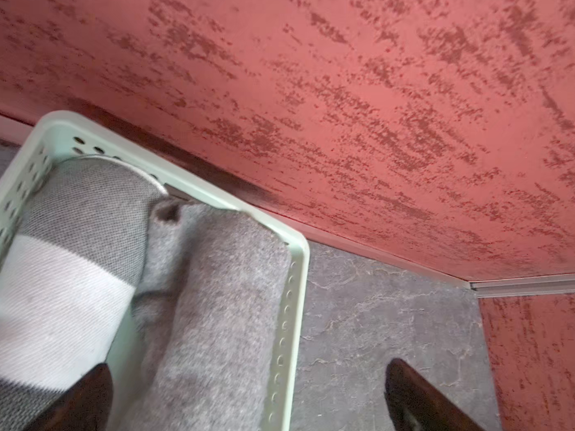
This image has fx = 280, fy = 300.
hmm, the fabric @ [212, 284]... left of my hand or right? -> left
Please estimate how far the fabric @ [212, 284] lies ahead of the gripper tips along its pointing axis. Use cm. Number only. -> 11
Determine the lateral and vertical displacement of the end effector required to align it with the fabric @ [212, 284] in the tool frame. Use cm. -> left 3; down 5
